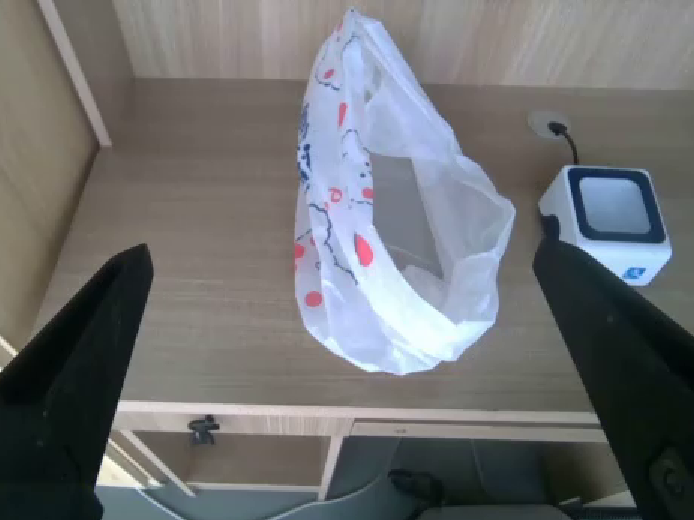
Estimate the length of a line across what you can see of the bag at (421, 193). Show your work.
Physical size ≈ 19.8 cm
Opposite edges: (300, 190), (501, 196)
Size in the image = √((501 − 300)² + (196 − 190)²) = 201 px
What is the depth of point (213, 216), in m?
0.575
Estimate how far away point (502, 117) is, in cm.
67.5
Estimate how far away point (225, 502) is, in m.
1.065
